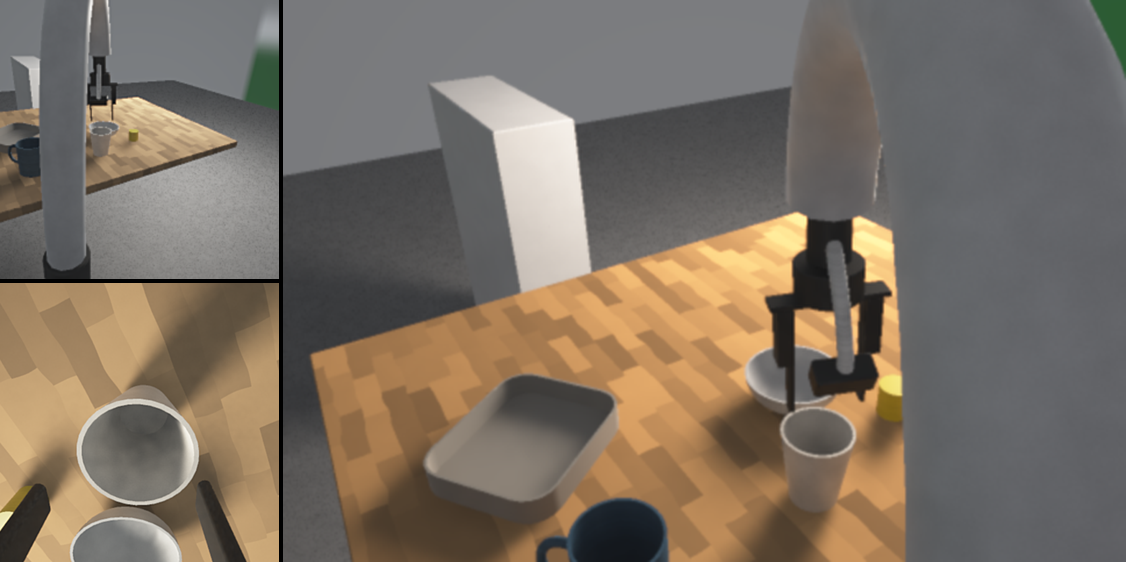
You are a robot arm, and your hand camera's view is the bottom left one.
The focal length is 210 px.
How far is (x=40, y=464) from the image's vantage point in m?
0.25

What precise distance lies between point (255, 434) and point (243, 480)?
6.0 centimetres

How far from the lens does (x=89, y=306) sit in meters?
0.19

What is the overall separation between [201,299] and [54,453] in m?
0.21

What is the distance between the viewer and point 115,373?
0.677ft

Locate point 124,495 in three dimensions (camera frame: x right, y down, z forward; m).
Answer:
(-0.011, 0.052, 0.153)

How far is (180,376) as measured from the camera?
20.3 centimetres

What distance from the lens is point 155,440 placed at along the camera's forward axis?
209 mm

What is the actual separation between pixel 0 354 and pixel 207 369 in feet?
0.64

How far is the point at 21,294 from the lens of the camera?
18.6 cm

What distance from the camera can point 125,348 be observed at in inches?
7.76

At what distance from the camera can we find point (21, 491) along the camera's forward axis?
25.6 centimetres

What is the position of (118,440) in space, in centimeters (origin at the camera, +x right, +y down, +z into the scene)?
(-1.9, 1.6, 19.8)

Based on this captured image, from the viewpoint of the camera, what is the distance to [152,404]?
12.3 cm

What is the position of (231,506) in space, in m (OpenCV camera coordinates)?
(0.114, 0.103, 0.258)
